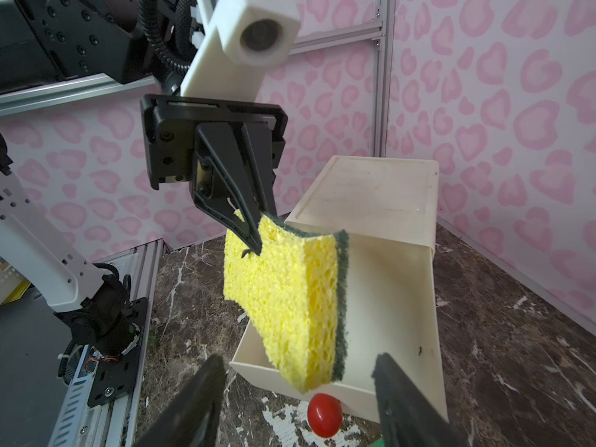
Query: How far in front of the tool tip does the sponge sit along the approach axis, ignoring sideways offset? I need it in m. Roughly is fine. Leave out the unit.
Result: 0.03
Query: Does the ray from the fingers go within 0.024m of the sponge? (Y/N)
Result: Y
